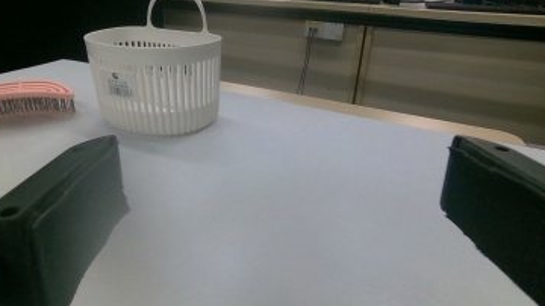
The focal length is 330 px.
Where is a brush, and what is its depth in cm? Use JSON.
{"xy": [14, 97], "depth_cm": 38.6}
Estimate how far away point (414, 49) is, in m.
1.381
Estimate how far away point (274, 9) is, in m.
1.552
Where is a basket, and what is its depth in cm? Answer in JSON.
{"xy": [153, 64], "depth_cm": 32.9}
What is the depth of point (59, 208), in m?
0.062
